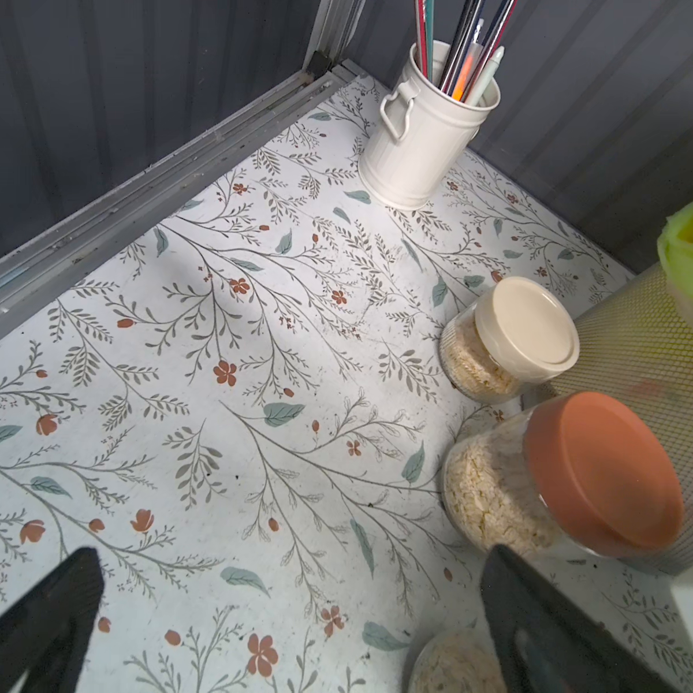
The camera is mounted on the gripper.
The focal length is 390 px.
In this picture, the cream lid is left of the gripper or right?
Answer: Right
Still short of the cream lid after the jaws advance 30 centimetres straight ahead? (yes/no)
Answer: No
